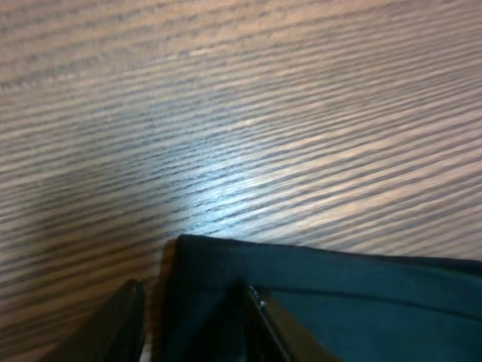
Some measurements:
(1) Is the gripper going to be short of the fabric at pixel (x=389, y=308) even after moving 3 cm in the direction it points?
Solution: No.
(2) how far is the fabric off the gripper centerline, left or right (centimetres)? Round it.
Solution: Right 7 cm.
